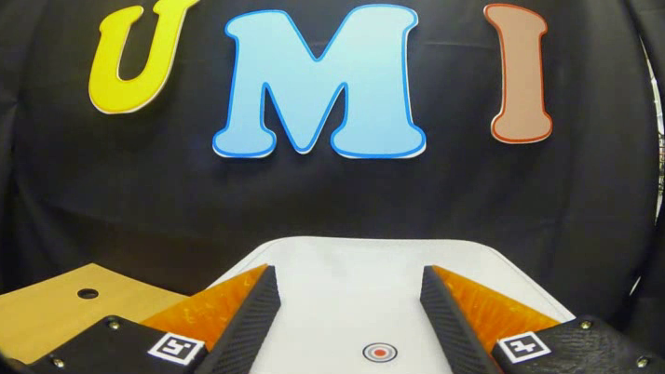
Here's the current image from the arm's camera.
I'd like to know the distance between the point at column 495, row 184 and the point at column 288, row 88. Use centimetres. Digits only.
39.5
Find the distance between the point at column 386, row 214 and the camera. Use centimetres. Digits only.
47.1
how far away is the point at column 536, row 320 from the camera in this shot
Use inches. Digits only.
3.3
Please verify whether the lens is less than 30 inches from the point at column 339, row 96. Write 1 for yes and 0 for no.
1
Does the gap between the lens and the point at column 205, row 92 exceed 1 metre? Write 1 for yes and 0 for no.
0
